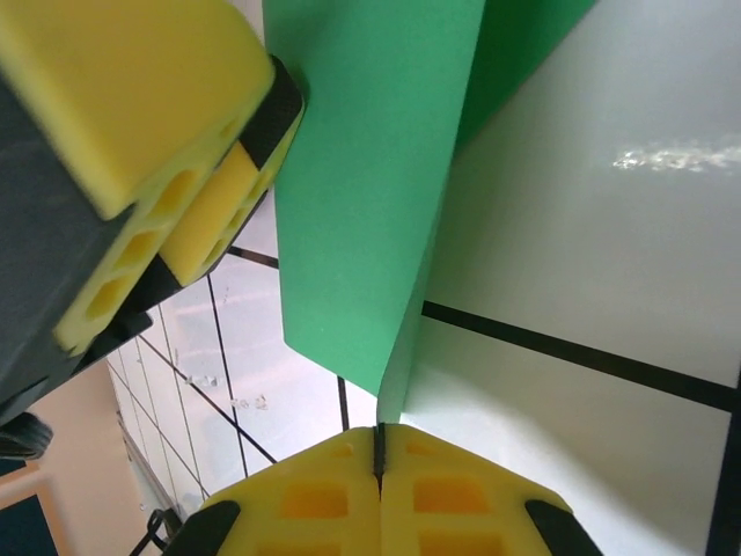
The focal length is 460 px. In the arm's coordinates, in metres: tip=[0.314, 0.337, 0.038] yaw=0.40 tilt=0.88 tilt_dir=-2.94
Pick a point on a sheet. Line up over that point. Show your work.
Sheet: at (371, 198)
Going straight down, the gripper lands at: (459, 406)
Offset right in the picture ≈ -0.023 m
Offset up in the picture ≈ 0.048 m
Picture right, in the arm's axes = (cos(yaw), sin(yaw)) = (cos(0.40), sin(0.40)) = (0.921, 0.389)
Picture up, in the arm's axes = (-sin(yaw), cos(yaw)) = (-0.389, 0.921)
Move = offset right * picture right + offset up * picture up = -0.023 * (0.921, 0.389) + 0.048 * (-0.389, 0.921) = (-0.040, 0.035) m
Target = tip + move = (0.314, 0.337) + (-0.040, 0.035) = (0.274, 0.372) m
Length of the move = sqrt((-0.040)^2 + 0.035^2) = 0.053 m
Already lined up (within 0.02 m)? 0.053 >= 0.02, so no
